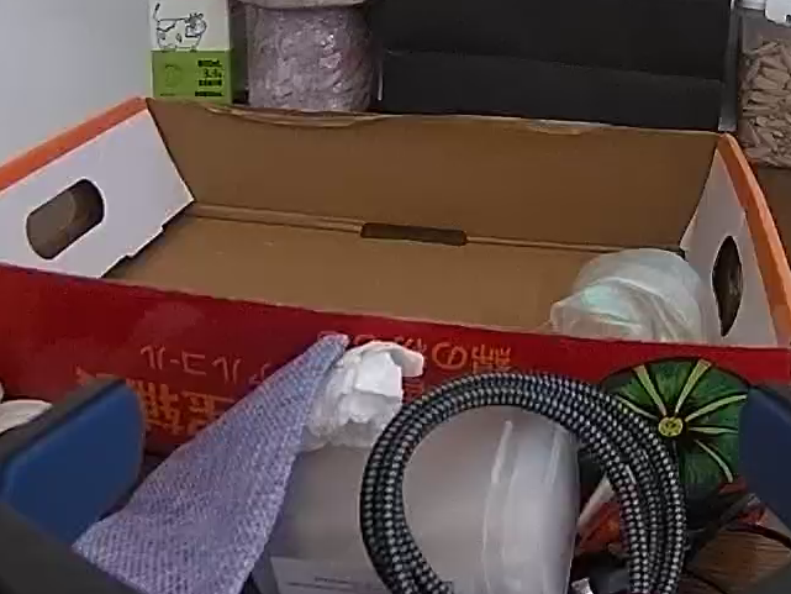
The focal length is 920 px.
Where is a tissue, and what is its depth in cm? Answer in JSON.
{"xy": [356, 400], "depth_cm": 24.2}
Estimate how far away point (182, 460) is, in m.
0.28
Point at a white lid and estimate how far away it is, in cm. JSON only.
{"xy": [787, 5], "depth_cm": 60.2}
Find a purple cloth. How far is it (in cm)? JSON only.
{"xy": [191, 534], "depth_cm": 20.6}
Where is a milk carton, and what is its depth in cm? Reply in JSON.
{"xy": [191, 43], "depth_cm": 76.3}
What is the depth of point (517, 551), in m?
0.21
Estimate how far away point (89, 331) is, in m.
0.29
